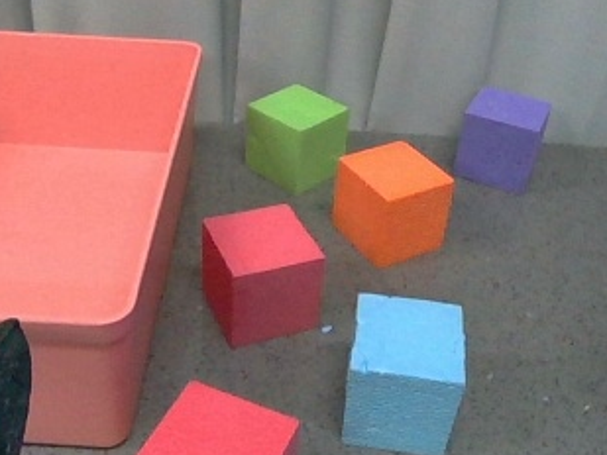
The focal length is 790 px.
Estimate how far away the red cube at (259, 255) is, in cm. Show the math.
Actual size ≈ 8.3 cm
Endpoints: (249, 211), (279, 337)
Size in the image = sqrt((279 - 249)^2 + (337 - 211)^2) = 130 px
Distance = focal length * actual size / size in the image = 790 * 8.3 / 130 = 50.4 cm
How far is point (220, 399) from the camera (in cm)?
38.1
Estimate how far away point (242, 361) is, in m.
0.484
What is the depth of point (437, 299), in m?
0.547
